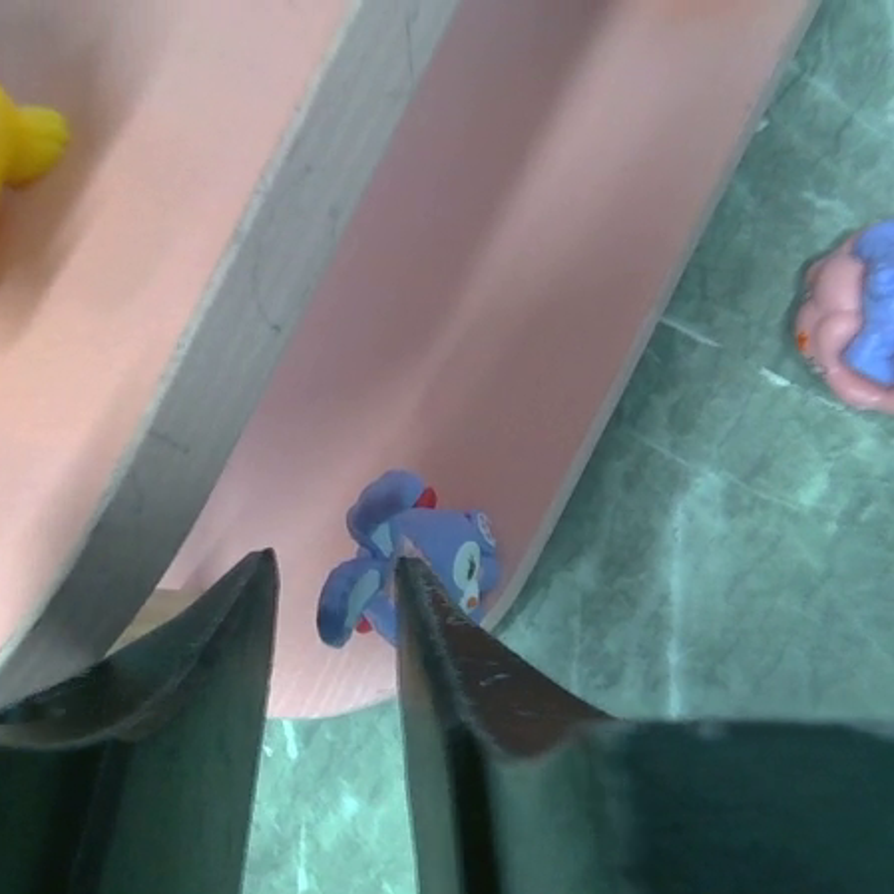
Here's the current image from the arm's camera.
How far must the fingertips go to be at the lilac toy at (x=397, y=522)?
About 2.2 cm

